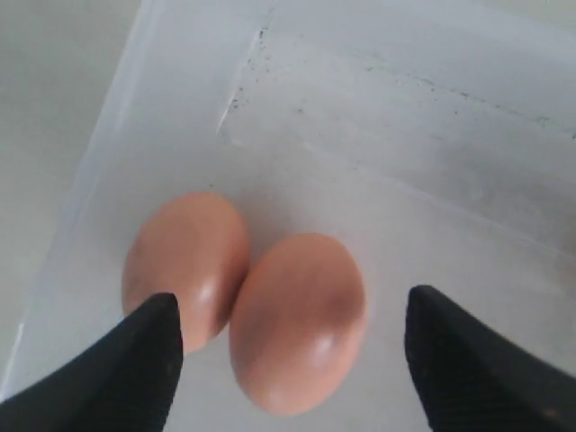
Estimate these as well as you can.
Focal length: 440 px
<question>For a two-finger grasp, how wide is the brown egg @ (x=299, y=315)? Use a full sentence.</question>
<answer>For the brown egg @ (x=299, y=315), the width is 3.9 cm.</answer>
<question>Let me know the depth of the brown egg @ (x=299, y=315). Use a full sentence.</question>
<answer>The brown egg @ (x=299, y=315) is at a depth of 12.7 cm.</answer>
